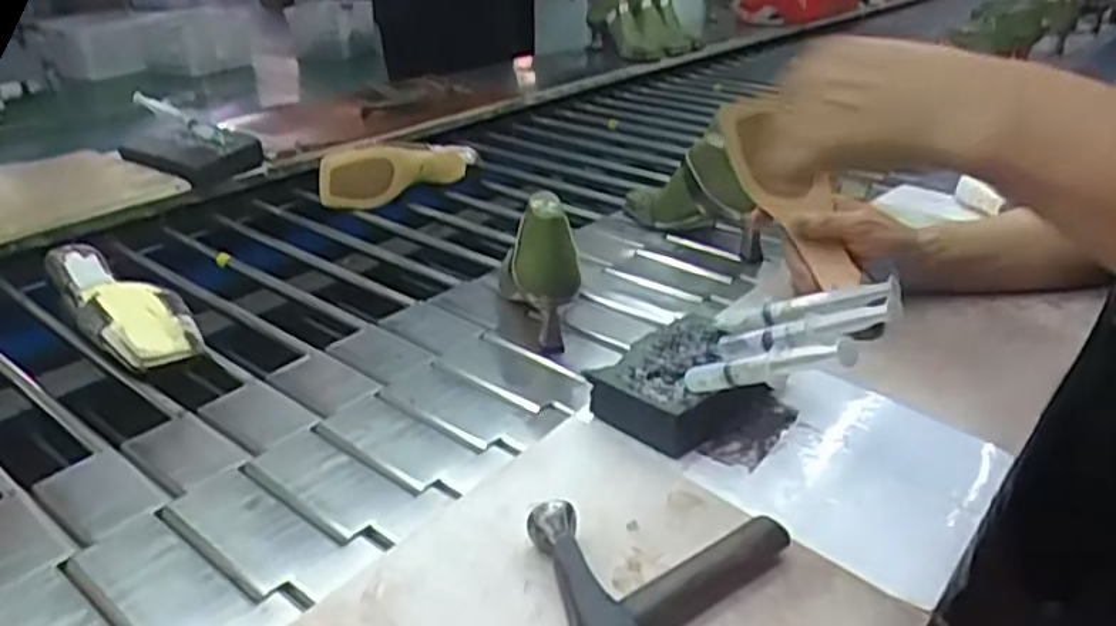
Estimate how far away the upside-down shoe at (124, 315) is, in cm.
79.6
